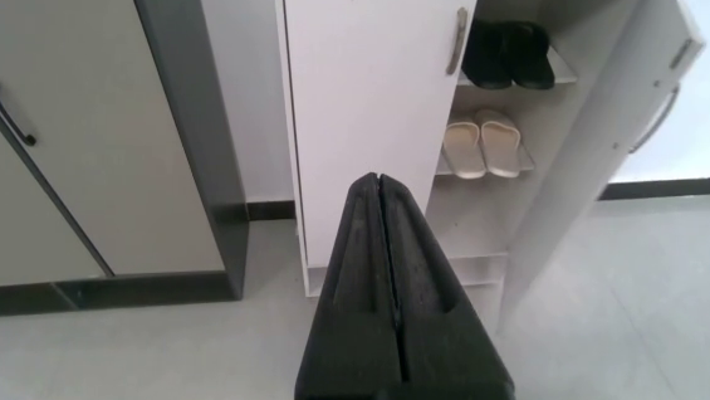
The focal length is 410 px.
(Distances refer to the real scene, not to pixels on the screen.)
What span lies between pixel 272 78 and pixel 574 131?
677mm

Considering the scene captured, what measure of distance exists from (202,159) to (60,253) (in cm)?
43.0

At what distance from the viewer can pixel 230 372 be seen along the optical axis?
103.7cm

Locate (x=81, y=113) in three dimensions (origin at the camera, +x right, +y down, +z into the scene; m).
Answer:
(-0.449, -0.141, 0.669)

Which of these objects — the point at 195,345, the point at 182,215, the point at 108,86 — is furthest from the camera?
the point at 195,345

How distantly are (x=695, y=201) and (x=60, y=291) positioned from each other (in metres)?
1.97

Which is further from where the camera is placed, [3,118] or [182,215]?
[182,215]

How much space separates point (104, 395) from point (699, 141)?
73.90 inches

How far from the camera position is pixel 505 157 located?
99.7cm

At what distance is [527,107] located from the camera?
1013 millimetres

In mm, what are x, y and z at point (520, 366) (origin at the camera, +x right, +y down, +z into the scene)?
(423, 428, 1071)

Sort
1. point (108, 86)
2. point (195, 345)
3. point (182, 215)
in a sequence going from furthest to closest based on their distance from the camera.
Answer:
point (195, 345) → point (182, 215) → point (108, 86)

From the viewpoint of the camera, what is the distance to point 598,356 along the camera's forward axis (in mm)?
1101

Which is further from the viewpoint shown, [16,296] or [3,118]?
[16,296]

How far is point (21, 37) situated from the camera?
0.57 metres

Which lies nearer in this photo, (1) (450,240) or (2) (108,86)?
(2) (108,86)

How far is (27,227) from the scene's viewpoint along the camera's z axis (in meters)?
0.85

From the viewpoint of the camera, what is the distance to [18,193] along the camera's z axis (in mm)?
784

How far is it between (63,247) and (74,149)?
0.31 meters

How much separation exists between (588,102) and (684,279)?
823 millimetres

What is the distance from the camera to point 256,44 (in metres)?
0.95

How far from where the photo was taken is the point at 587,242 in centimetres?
132.4

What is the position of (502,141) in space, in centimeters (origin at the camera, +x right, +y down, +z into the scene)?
(35.7, -14.2, 103.2)
